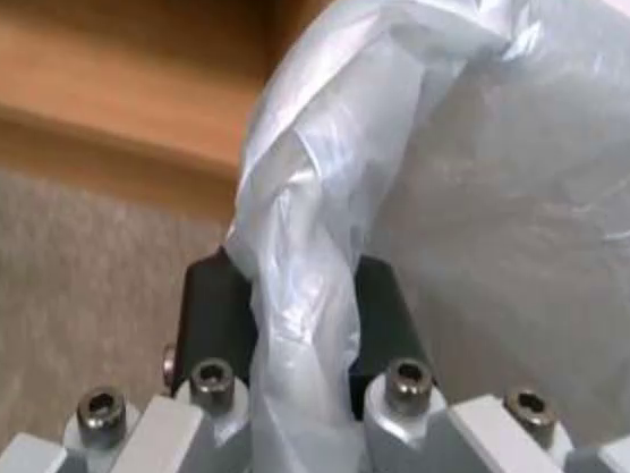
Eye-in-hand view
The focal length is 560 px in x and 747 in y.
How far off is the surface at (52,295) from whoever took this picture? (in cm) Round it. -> 40 cm
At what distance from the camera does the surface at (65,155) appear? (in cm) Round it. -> 42 cm
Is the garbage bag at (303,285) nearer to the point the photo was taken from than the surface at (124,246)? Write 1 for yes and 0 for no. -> 1
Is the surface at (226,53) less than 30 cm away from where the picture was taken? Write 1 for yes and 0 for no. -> 0
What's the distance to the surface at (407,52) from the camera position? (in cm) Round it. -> 12 cm
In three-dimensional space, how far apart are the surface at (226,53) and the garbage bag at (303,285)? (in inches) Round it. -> 16 in
